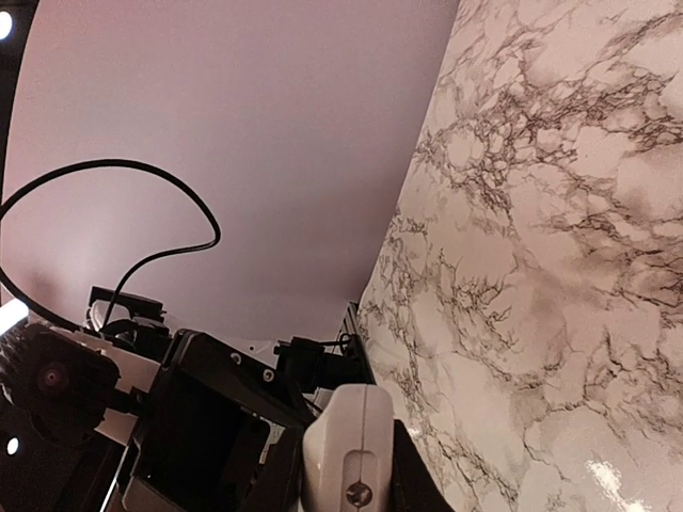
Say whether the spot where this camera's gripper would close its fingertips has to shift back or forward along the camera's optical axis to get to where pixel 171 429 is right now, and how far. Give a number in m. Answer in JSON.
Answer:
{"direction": "forward", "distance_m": 0.055}

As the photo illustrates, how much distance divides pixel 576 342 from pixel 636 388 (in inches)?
2.32

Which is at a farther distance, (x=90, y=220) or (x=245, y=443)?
(x=90, y=220)

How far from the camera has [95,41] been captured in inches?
22.39

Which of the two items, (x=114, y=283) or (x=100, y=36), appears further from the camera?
(x=114, y=283)

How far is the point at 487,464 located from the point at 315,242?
56.3cm

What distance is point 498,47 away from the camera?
0.396 meters

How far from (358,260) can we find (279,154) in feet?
0.890

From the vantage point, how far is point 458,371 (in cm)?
33.1

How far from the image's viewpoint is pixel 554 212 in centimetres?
25.6

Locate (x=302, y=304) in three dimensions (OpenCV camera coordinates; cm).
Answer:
(-6.7, 11.1, 79.5)

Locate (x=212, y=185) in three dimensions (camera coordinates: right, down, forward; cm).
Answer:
(-23.8, -13.6, 69.5)

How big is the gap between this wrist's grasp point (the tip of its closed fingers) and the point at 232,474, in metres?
0.113

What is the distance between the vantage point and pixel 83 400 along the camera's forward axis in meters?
0.122

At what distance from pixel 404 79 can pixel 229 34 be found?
36.1 centimetres

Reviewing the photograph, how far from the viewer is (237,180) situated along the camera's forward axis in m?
0.697

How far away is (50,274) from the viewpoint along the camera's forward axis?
28.28 inches

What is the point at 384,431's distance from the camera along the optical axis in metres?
0.072

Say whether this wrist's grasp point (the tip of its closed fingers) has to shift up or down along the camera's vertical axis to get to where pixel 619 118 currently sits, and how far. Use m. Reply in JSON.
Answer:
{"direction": "up", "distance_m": 0.147}

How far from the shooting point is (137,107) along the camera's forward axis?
2.073ft

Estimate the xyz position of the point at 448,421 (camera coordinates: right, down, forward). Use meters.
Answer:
(0.111, 0.162, 0.317)

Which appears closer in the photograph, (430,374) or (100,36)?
(430,374)

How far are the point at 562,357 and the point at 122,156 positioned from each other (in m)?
0.789

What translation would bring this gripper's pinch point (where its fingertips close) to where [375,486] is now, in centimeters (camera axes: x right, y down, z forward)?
(0.6, -0.4, -2.9)

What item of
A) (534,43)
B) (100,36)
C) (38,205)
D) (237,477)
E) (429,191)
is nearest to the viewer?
(237,477)

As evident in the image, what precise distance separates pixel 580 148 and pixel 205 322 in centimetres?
78.0

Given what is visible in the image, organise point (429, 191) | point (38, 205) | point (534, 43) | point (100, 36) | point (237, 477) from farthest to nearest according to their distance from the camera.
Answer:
point (38, 205) > point (100, 36) > point (429, 191) > point (534, 43) > point (237, 477)
